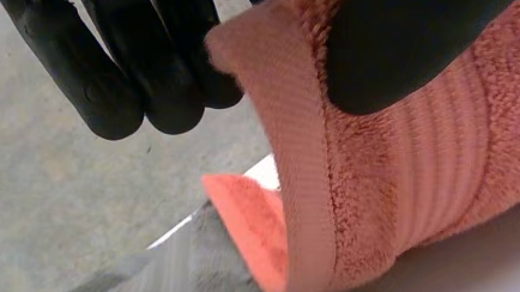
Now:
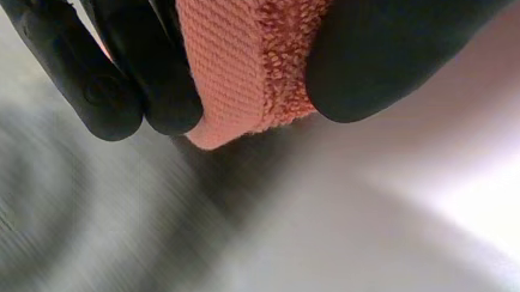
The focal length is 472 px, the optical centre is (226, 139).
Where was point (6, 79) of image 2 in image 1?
[47, 261]
